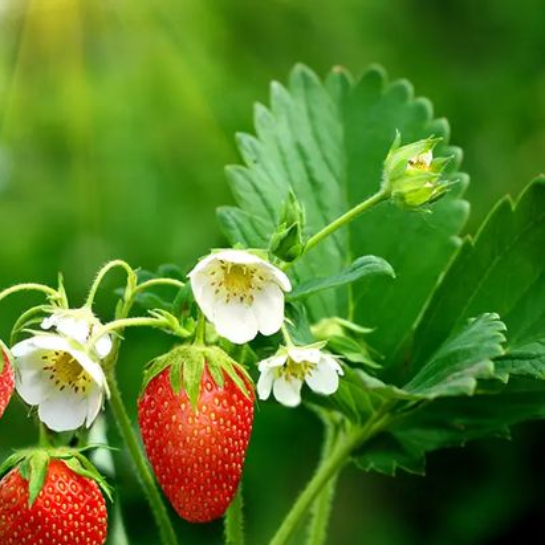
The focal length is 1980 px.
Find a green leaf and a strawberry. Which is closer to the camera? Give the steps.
Green leaf: pixel (337, 181), depth ≈ 52.2 cm
Strawberry: pixel (196, 428), depth ≈ 42.3 cm
Depths: 42.3 < 52.2
Answer: strawberry
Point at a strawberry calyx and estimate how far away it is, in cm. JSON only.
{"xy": [39, 470], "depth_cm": 42.6}
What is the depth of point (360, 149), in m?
0.534
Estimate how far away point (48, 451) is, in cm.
43.0
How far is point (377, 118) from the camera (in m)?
0.544
